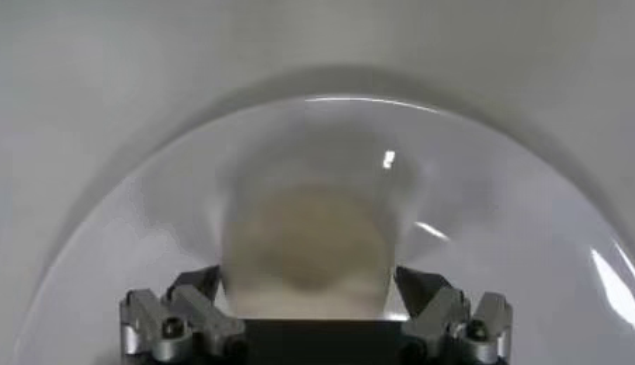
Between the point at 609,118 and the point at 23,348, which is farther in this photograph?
the point at 609,118

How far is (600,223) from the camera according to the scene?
0.758ft

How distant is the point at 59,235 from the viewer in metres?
0.236

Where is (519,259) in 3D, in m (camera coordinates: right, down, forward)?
(0.101, 0.038, 0.240)

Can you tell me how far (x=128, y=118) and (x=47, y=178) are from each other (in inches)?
2.14

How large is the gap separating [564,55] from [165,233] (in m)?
0.234

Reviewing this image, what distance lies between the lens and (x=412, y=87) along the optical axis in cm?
25.3

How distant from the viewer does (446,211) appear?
0.238 meters

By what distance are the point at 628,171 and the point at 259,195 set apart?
7.80 inches

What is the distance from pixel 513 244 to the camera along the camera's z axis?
23.9cm

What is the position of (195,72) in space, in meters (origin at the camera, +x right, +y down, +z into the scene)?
(-0.067, -0.061, 0.247)

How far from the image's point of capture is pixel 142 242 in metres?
0.221

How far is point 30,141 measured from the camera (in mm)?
239

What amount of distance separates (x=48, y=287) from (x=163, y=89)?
0.376 ft

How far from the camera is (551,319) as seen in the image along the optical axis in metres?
0.241

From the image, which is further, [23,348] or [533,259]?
[533,259]

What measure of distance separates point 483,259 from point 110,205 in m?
0.187

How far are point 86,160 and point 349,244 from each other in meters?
0.148

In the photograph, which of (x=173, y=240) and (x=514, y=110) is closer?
(x=173, y=240)

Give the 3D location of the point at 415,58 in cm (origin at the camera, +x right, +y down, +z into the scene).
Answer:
(5.3, -6.8, 25.4)

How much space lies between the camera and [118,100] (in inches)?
9.58
